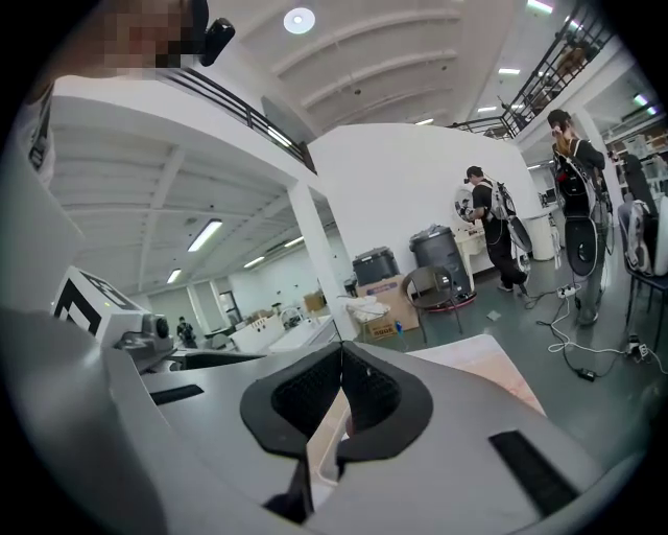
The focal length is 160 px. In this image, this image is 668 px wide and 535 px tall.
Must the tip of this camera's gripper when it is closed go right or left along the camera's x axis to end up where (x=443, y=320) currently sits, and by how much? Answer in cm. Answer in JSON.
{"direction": "right", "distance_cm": 122.8}

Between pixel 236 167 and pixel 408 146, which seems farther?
pixel 408 146

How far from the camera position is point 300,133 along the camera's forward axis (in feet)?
11.722

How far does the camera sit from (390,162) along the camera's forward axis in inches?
90.80

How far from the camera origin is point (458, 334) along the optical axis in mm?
1245

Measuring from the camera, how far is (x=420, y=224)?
231.5 cm

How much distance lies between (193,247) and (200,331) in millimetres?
3394

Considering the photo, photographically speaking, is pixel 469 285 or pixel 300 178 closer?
pixel 469 285

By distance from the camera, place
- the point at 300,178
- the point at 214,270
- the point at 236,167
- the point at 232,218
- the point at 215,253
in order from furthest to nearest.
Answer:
the point at 214,270, the point at 215,253, the point at 232,218, the point at 300,178, the point at 236,167

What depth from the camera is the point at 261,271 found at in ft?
16.813

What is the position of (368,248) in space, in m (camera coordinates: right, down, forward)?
(0.512, -0.306, 2.615)

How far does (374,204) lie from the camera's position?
2.491 m

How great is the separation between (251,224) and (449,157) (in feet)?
12.565

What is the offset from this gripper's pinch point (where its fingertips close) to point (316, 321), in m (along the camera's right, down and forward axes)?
(-0.228, 0.540, 1.534)

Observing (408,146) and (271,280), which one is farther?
(271,280)

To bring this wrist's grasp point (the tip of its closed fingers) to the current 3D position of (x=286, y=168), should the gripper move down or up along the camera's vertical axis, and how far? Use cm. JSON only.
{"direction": "up", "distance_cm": 123.0}

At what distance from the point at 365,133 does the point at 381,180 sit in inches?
39.82

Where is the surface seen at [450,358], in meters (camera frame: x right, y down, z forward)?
(0.352, 0.292, 0.393)

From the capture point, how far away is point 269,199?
2.470m

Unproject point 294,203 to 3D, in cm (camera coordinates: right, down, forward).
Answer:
(-58.1, -83.8, 197.1)

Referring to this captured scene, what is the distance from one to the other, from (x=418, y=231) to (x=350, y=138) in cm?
209.4

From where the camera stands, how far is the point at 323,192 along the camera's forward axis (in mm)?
2629

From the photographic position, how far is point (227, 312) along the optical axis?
454.7 centimetres

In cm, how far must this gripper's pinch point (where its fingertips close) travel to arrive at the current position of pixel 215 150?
162.4

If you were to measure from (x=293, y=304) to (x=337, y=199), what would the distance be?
12.307ft

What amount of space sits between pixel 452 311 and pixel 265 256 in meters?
4.891

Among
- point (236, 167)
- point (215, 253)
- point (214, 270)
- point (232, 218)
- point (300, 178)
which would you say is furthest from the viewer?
point (214, 270)
